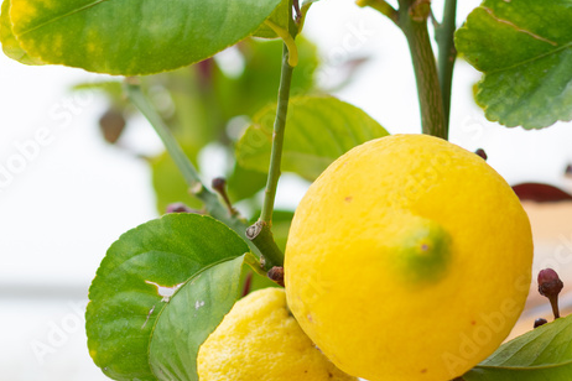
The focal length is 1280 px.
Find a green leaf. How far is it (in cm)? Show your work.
Location: (133, 20)
Edge pixels: (11, 22), (281, 17)
Span in the image = sqrt((281 - 11)^2 + (22 - 17)^2) = 270 px
Physical span: about 7.2 cm
Depth = focal length * physical span / span in the image = 1280 * 7.2 / 270 = 34.1 cm
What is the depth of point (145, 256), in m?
0.38
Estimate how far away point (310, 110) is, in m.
0.48
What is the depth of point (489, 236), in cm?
35.6
